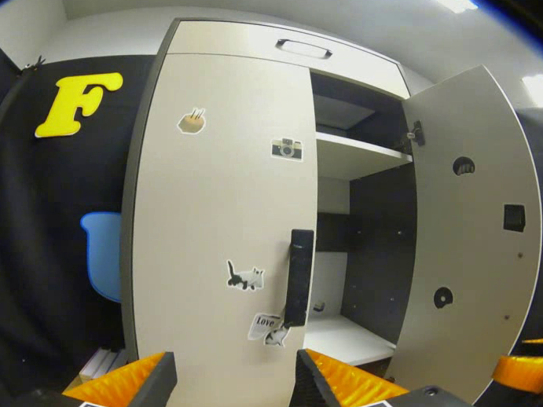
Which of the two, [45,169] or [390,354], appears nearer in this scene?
[390,354]

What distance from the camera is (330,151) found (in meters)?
0.476

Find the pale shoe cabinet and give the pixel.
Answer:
[284,33]

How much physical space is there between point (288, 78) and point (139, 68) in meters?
0.712

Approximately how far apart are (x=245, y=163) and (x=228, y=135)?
52mm

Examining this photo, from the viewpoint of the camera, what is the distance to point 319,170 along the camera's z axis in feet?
2.019

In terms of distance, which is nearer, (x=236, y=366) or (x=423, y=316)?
(x=236, y=366)

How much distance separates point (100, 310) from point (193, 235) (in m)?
0.570

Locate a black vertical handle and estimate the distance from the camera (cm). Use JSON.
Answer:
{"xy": [298, 276], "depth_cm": 29.6}

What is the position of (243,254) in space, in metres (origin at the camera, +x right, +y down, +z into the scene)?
(-0.036, 0.075, 0.317)

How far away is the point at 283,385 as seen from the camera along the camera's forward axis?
30.4 cm

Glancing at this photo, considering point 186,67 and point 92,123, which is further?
point 92,123

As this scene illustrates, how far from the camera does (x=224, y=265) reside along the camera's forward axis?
0.308 meters

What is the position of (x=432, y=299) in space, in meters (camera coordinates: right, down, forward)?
(0.297, 0.177, 0.352)

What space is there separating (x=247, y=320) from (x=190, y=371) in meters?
0.127

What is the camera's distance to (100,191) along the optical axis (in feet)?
2.043

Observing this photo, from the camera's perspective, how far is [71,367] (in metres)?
0.464

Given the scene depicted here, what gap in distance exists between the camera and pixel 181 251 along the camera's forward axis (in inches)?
11.66

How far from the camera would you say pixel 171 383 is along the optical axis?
0.346 ft
